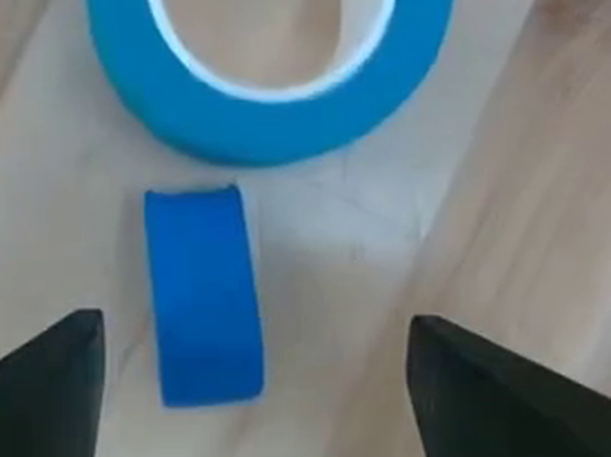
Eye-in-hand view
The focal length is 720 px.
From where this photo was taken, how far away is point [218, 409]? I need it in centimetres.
14.2 centimeters
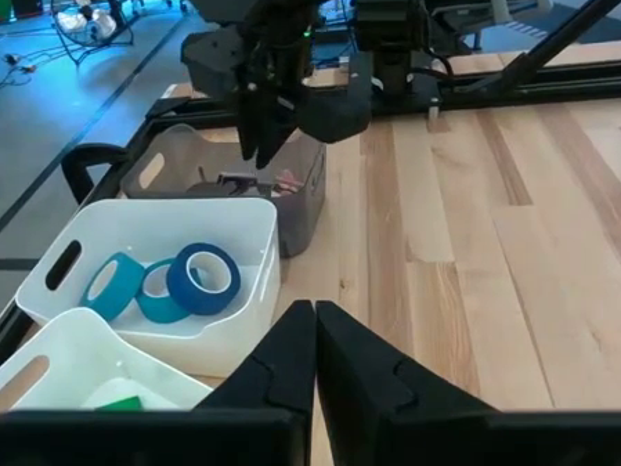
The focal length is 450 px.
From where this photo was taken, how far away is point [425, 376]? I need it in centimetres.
6.9 centimeters
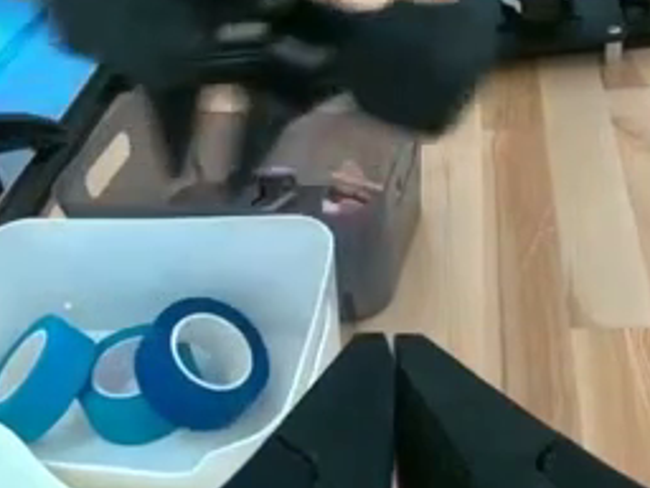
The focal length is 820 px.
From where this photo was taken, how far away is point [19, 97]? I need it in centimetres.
268.8 centimeters
